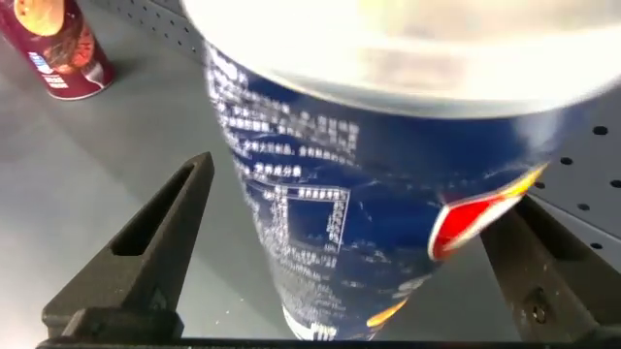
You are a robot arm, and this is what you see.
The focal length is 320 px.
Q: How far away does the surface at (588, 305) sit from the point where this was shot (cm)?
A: 6.6 cm
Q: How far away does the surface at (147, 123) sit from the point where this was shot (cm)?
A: 30.9 cm
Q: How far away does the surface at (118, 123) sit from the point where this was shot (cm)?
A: 30.7 cm
